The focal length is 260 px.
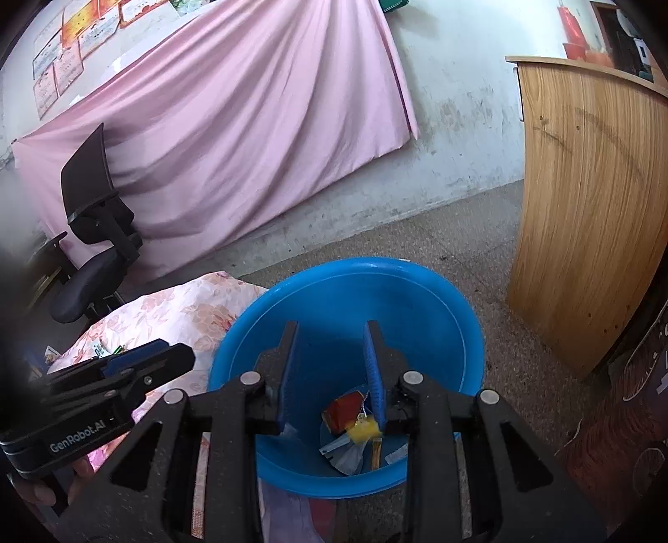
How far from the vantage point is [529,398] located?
0.42m

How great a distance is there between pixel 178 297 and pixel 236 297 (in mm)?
88

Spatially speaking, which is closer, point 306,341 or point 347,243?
point 306,341

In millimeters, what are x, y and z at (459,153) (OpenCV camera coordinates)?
(665, -573, 1096)

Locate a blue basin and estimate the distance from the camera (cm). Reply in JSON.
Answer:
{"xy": [350, 292], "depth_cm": 32.5}

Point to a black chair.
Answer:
(94, 262)

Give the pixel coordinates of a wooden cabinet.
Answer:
[593,208]

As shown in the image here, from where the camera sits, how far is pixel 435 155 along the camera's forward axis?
1081 millimetres

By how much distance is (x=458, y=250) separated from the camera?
944 millimetres

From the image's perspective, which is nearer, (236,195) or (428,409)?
(428,409)

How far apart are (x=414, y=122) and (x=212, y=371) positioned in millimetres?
1070

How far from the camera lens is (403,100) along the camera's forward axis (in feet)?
2.79

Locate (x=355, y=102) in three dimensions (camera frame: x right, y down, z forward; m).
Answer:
(0.100, -0.626, 0.835)

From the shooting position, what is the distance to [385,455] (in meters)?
0.31

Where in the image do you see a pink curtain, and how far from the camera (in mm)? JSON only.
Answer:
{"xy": [234, 124], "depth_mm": 809}

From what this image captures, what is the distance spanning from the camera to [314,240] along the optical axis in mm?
1203

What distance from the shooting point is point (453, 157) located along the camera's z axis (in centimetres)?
110.3

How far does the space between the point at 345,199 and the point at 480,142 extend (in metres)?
0.82

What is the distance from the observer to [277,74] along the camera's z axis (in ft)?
2.45

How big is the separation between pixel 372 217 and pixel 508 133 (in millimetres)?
996

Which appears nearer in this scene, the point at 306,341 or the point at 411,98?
the point at 306,341
